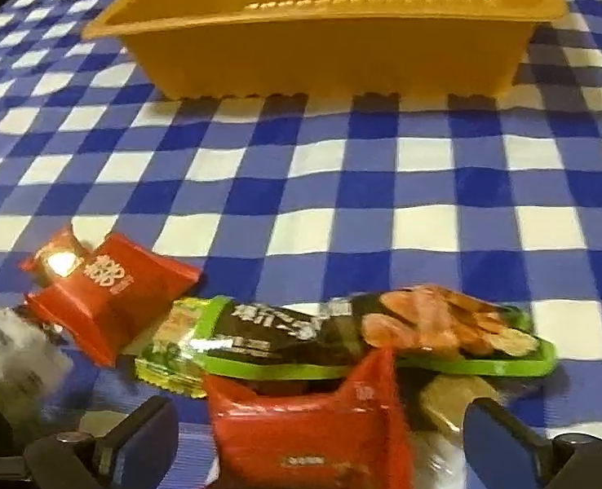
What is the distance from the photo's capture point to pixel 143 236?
0.949 feet

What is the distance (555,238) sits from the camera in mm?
246

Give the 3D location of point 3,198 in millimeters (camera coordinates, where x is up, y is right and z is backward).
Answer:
(28, -176, -330)

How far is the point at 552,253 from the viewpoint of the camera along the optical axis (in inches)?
9.47

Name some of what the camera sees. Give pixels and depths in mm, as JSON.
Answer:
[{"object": "long green-and-black snack bag", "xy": [364, 341], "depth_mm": 186}, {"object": "red snack pouch", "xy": [313, 446], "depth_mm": 164}]

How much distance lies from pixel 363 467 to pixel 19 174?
0.934 feet

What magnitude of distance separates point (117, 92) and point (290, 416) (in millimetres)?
312

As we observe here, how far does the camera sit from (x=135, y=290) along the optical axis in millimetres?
235

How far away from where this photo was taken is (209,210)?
297mm

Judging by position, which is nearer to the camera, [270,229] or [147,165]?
[270,229]

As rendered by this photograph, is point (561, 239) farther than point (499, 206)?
No

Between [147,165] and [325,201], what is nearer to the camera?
[325,201]

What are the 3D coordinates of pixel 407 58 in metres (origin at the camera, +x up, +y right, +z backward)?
(0.103, 0.058, -0.321)

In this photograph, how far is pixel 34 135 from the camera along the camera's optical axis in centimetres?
38.0

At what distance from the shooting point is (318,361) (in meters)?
0.185

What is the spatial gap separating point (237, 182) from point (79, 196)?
3.58 inches

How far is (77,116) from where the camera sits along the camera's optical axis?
1.279 ft

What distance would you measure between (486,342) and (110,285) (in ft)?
0.462
